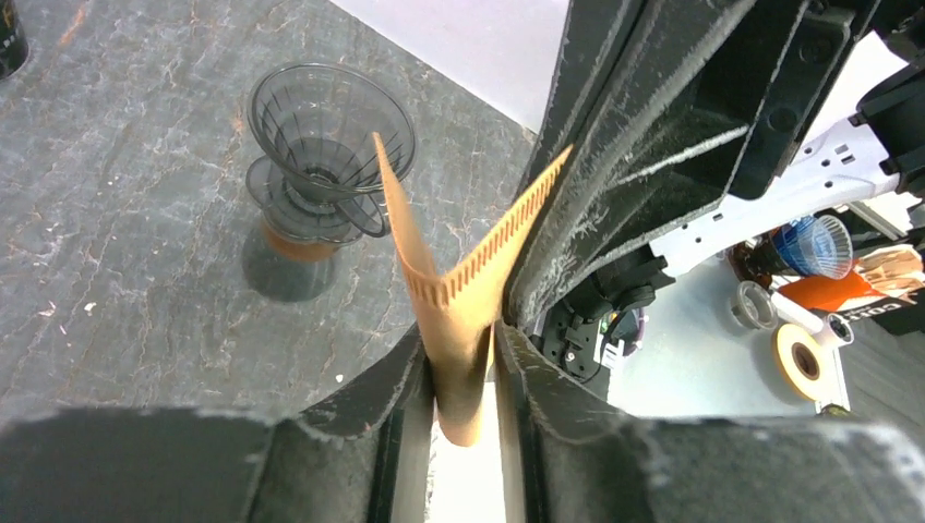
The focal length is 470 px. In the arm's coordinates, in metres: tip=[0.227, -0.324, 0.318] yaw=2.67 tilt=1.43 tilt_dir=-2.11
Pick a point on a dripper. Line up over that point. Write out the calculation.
Dripper: pixel (326, 136)
Spot straight below the gripper: (464, 321)
Offset right in the image ~ -0.048 m
Offset up in the image ~ 0.185 m
Image right, in the arm's axes = (cos(yaw), sin(yaw)) = (cos(2.67), sin(2.67)) = (-0.891, 0.454)
Image up, in the arm's axes = (-sin(yaw), cos(yaw)) = (-0.454, -0.891)
Move = offset right * image right + offset up * image up = -0.048 * (-0.891, 0.454) + 0.185 * (-0.454, -0.891) = (-0.041, -0.187) m
Goal = tip + move = (0.227, -0.324) + (-0.041, -0.187) = (0.186, -0.511) m
Distance to move = sqrt((-0.041)**2 + (-0.187)**2) = 0.191 m
Lined up before moving (within 0.02 m)? 0.191 >= 0.02, so no
